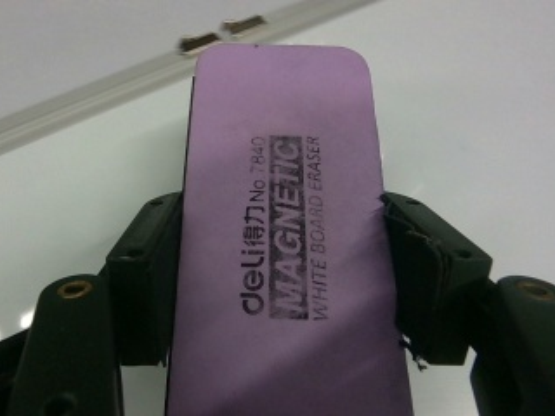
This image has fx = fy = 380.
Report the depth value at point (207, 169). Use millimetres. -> About 88 millimetres from the camera.
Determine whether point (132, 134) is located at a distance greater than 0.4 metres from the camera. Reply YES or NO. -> NO
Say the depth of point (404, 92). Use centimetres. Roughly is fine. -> Its depth is about 18 centimetres.
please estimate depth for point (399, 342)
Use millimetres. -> It's roughly 78 millimetres from the lens.
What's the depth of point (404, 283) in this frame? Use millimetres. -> 80 millimetres or so.
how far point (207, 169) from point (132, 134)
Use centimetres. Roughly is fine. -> About 9 centimetres apart.
